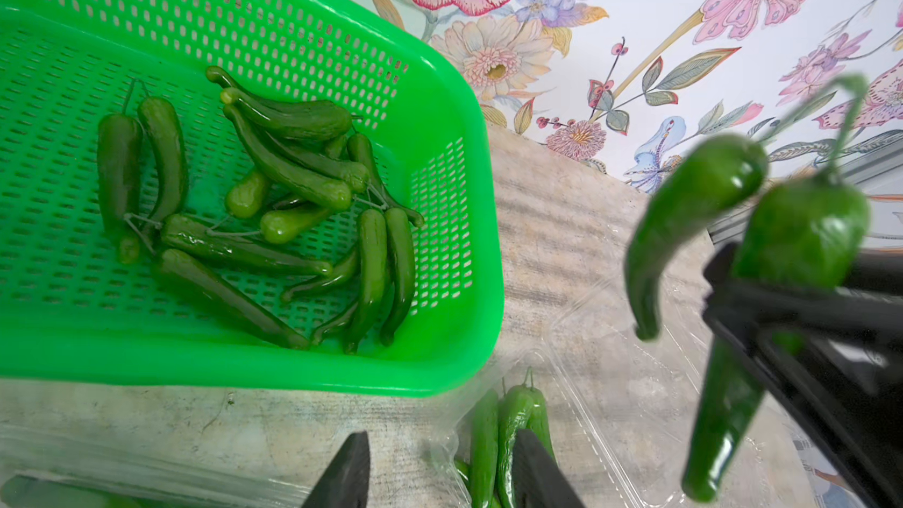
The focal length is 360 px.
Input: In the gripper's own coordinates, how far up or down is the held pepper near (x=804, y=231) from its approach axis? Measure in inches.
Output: Up 2.1 in
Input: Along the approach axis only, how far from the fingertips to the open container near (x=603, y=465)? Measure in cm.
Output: 16.4 cm
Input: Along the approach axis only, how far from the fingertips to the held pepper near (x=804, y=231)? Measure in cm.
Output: 1.3 cm
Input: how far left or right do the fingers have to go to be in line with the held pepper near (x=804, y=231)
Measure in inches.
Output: Right 3.3 in
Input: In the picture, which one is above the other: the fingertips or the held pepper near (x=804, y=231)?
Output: The held pepper near (x=804, y=231)
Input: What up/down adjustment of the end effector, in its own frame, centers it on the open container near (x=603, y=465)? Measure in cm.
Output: Down 25.0 cm
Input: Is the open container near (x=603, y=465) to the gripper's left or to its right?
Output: Right
